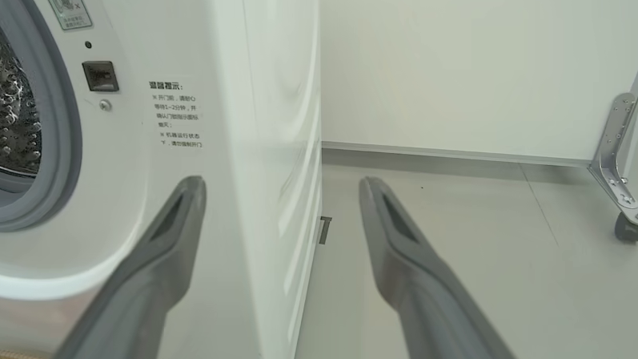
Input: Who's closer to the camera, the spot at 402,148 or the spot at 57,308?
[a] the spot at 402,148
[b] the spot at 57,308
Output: b
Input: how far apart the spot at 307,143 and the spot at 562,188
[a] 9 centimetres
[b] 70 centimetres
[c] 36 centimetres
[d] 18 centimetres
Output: b
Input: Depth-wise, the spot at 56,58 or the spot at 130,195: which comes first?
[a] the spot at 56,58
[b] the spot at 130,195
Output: a
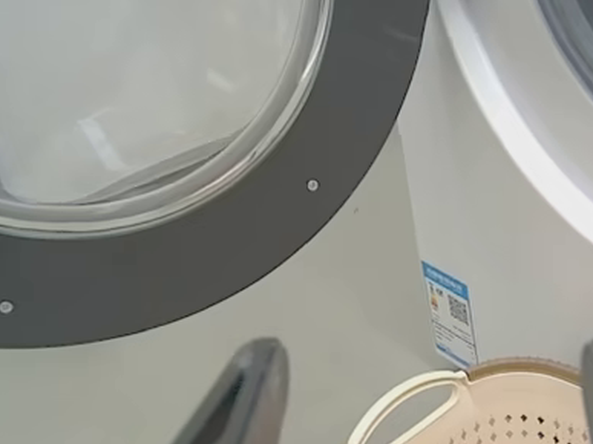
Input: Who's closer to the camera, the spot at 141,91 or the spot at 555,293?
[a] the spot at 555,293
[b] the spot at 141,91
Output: b
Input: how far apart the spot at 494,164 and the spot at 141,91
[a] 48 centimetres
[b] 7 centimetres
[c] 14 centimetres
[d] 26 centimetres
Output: d
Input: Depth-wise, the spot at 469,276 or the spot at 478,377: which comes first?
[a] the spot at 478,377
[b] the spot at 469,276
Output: a
